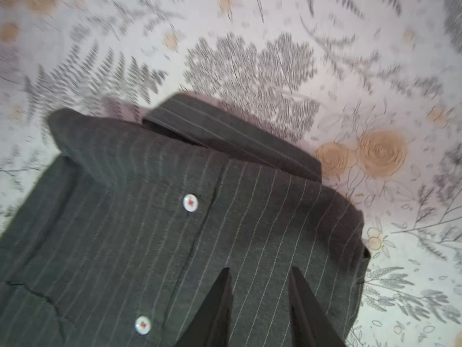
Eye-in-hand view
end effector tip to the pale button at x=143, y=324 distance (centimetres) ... 10.7
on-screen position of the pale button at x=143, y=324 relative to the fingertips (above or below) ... below
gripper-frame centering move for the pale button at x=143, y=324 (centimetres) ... left by 8.2, then down by 6.7
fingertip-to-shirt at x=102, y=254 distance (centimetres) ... 13.7
